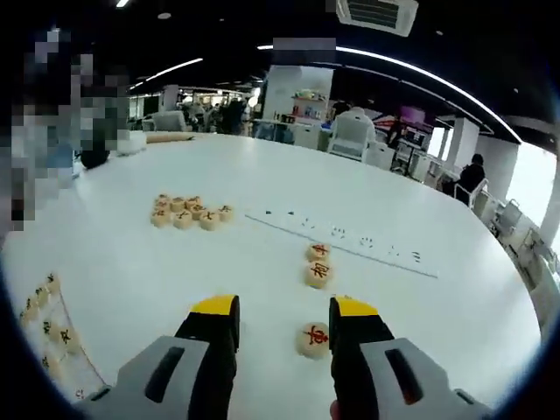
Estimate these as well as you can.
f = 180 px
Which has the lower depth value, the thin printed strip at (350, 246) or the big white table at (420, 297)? The big white table.
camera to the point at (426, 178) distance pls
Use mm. 3680 mm.
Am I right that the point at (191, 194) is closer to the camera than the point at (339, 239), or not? No.
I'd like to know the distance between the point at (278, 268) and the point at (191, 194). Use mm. 211 mm.
